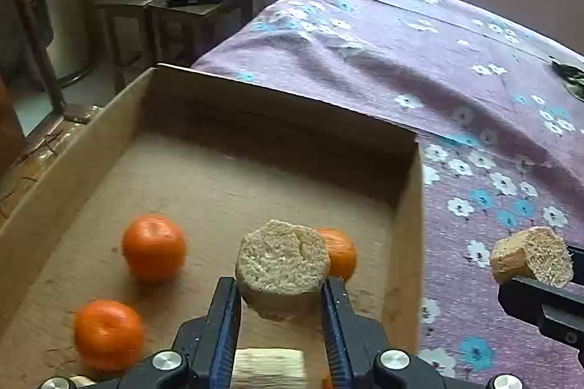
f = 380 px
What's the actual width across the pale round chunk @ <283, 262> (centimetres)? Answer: Maybe 2.6 cm.
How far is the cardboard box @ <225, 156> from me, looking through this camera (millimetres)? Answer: Estimated at 259 mm.
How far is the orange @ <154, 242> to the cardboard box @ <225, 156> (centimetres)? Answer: It comes to 9.9 cm.
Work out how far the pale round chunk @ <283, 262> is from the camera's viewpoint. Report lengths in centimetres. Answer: It's 10.7 cm away.
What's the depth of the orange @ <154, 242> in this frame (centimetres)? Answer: It's roughly 17.6 cm from the lens.
